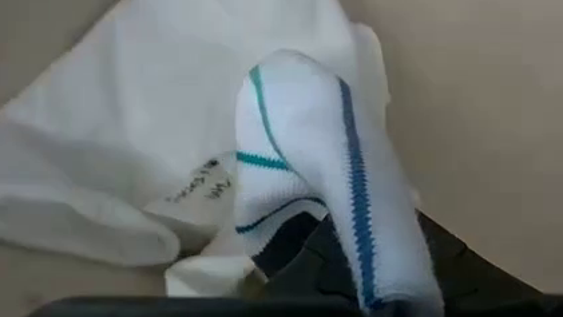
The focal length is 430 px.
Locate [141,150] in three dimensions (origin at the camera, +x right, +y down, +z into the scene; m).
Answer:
(-0.059, -0.004, 0.194)

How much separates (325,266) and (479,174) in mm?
168

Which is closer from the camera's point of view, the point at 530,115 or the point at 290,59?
the point at 290,59

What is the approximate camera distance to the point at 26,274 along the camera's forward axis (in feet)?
0.547

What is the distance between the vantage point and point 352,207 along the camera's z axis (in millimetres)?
82

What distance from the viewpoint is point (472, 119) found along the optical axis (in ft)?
0.689

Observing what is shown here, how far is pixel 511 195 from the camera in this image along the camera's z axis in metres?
0.204

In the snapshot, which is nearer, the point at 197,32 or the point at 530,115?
the point at 197,32

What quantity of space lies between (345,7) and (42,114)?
0.487ft

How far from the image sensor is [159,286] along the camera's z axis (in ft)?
0.674

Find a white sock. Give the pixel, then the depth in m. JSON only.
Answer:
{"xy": [329, 175], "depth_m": 0.091}

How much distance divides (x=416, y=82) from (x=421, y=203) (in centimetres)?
6.2

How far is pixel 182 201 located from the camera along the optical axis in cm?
19.6

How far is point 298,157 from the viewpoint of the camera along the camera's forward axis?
0.104 metres

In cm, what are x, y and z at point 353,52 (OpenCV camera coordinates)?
(2.5, -3.7, 14.7)

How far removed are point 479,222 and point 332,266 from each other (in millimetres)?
167

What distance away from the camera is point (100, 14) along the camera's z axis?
0.619 ft

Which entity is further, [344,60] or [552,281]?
[552,281]
